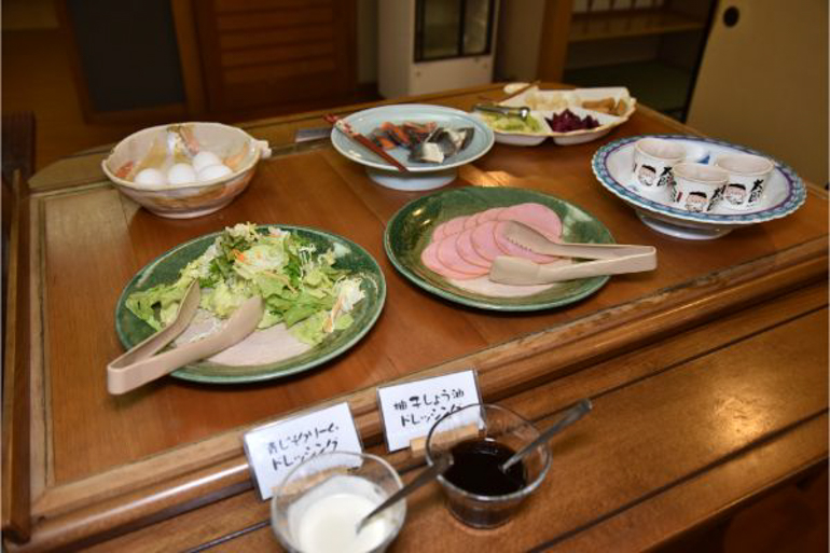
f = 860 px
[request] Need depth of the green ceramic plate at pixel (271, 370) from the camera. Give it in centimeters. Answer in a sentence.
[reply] The green ceramic plate at pixel (271, 370) appears at a camera distance of 78.1 centimetres.
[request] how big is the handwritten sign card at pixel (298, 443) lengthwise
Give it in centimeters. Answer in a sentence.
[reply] Tip to tip, the handwritten sign card at pixel (298, 443) measures about 9.7 centimetres.
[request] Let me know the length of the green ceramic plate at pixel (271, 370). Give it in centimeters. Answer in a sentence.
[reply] A ruler laid along the green ceramic plate at pixel (271, 370) would read about 26.4 centimetres.
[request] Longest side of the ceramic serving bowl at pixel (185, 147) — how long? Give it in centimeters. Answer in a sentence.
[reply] Judging from the image, the ceramic serving bowl at pixel (185, 147) is about 20.5 centimetres long.
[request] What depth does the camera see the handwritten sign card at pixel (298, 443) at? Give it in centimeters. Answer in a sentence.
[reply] Relative to the camera, the handwritten sign card at pixel (298, 443) sits at a depth of 74.3 centimetres.
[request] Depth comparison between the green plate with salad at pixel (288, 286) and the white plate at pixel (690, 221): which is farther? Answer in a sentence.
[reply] Seen from the camera, of the green plate with salad at pixel (288, 286) and the white plate at pixel (690, 221) the further one is the white plate.
